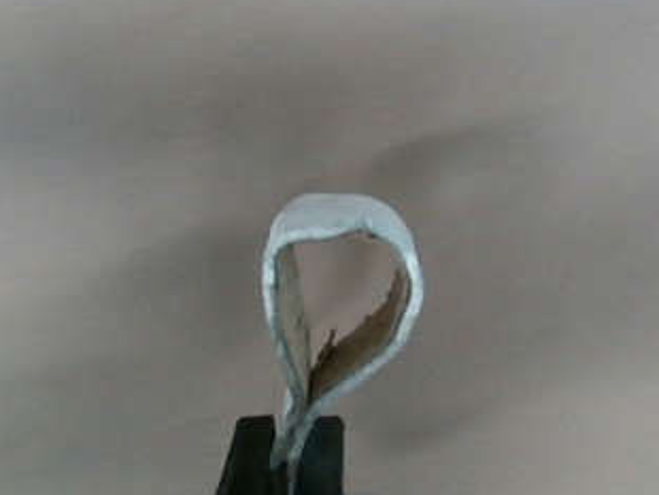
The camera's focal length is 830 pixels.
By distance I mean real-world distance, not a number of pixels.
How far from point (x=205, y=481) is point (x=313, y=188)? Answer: 70 mm.
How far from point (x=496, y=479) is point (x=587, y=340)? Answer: 36 mm.
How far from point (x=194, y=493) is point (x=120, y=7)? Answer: 104 mm.
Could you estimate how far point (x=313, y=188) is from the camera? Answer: 161 mm.
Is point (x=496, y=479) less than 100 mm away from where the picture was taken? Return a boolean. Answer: False
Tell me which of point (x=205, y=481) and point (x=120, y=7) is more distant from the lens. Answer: Point (x=205, y=481).
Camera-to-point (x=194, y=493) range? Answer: 185 mm.
